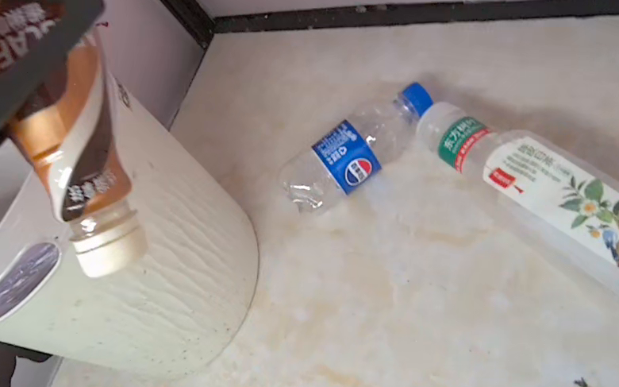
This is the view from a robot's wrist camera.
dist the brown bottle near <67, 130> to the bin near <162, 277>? 251 millimeters
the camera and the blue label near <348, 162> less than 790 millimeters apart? yes
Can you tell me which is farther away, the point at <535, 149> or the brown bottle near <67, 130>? the point at <535, 149>
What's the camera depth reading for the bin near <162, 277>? 437 millimeters
